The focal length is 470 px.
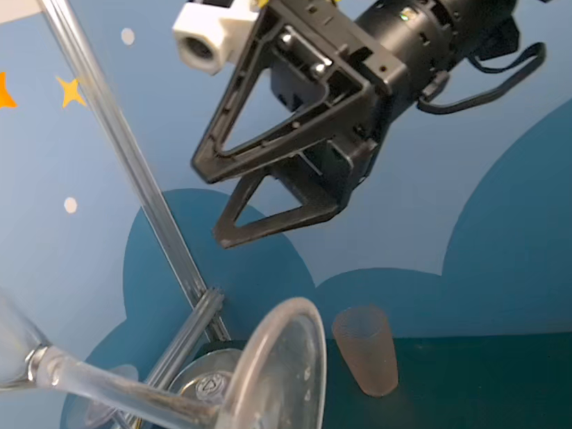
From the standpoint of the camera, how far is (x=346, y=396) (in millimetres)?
746

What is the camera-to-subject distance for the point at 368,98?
0.214 meters

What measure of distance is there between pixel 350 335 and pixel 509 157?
1.013 ft

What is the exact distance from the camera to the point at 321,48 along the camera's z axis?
211 mm

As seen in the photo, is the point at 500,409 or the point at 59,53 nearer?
the point at 500,409

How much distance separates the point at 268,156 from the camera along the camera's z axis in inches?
8.15

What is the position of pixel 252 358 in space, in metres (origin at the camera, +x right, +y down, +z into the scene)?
(-0.009, 0.033, 0.110)

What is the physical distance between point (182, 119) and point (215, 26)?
556mm

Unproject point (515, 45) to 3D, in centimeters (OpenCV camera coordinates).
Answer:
(12.1, -8.4, 28.9)

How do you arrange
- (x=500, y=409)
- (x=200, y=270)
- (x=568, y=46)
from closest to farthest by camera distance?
1. (x=568, y=46)
2. (x=500, y=409)
3. (x=200, y=270)

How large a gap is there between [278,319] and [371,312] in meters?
0.621

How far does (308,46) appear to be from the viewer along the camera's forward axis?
0.213 meters

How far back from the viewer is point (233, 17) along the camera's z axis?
0.276 metres

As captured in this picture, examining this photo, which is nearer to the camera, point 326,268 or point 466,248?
point 466,248

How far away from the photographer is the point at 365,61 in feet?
0.707

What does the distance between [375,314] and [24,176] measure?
22.13 inches

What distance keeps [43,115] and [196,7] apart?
1.809 ft

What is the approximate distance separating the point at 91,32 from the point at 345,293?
2.059 feet

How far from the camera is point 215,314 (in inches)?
38.16

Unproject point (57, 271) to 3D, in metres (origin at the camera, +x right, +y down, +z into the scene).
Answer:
(-0.365, 0.086, 0.690)

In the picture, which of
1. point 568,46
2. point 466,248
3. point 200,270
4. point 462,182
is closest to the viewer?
point 568,46

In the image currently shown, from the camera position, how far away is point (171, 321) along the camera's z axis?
0.916 metres
